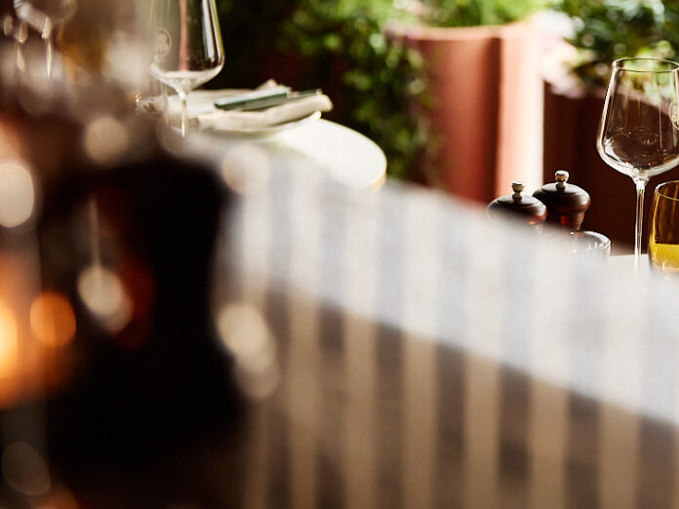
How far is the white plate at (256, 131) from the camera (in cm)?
259.6
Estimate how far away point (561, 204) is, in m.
2.171
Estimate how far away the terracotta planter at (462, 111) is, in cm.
441.1
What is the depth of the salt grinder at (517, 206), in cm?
211.5
